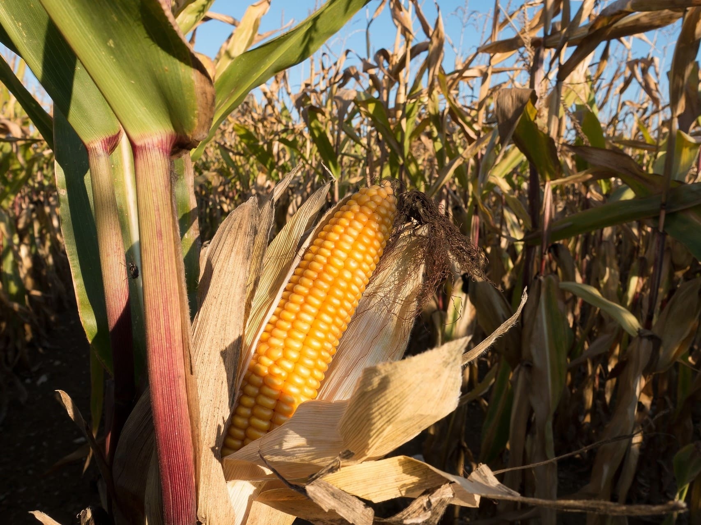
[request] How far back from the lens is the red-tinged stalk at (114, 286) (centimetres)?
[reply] Approx. 36.3 centimetres
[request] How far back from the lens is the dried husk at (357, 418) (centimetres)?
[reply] Approx. 31.4 centimetres
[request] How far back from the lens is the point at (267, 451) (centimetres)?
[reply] Approx. 33.4 centimetres
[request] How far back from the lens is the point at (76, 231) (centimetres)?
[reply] Approx. 42.2 centimetres
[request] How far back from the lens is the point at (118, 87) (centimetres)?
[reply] Approx. 28.2 centimetres
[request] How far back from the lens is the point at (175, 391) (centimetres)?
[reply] Approx. 30.5 centimetres
